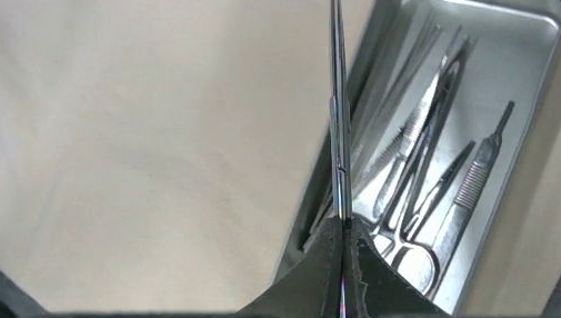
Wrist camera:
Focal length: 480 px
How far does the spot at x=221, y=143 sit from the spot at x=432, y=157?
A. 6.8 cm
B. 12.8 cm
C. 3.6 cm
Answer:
B. 12.8 cm
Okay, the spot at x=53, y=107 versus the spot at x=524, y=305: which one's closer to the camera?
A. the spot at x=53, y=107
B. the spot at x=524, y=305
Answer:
B. the spot at x=524, y=305
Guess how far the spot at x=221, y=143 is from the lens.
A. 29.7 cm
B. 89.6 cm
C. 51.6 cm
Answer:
A. 29.7 cm
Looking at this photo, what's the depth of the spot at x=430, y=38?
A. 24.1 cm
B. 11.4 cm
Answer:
A. 24.1 cm
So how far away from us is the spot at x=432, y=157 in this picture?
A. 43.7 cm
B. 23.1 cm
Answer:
B. 23.1 cm
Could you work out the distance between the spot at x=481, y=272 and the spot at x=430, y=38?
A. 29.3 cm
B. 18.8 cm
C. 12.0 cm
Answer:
C. 12.0 cm
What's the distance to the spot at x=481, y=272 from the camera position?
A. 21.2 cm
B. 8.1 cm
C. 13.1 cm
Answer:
A. 21.2 cm
